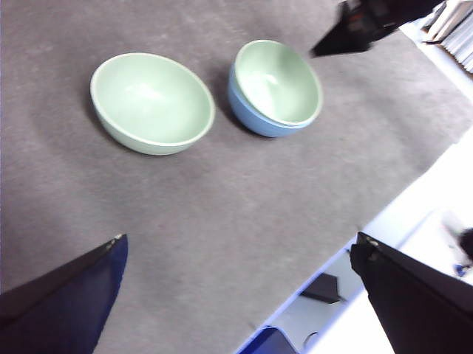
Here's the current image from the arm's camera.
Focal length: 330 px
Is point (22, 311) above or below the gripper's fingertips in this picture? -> below
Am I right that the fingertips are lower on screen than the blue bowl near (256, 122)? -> yes
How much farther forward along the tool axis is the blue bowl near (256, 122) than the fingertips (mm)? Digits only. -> 340
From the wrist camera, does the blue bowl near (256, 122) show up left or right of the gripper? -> right
